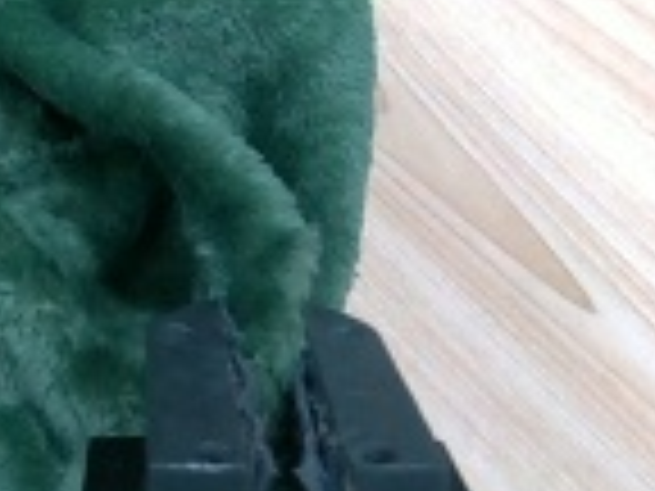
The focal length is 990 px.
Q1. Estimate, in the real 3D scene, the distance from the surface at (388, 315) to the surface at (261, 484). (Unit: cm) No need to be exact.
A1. 15 centimetres

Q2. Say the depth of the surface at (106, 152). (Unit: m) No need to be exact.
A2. 0.12 metres

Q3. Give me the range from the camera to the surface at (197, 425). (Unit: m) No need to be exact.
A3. 0.08 metres

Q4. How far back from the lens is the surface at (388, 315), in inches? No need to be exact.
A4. 9 inches

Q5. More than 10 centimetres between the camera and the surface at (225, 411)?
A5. no

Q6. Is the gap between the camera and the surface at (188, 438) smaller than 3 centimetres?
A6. no

